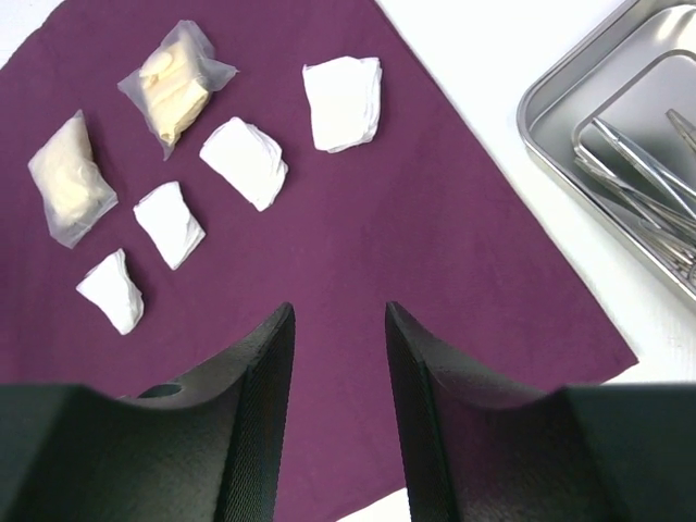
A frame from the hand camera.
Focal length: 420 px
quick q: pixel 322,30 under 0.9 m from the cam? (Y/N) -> Y
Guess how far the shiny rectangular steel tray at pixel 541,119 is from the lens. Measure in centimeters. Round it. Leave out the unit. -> 31
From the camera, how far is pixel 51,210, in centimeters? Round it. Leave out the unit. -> 44
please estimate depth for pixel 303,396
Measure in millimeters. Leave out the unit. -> 345
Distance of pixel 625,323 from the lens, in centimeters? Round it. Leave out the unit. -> 28
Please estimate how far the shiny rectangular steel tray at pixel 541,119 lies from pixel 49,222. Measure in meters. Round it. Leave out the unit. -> 0.47
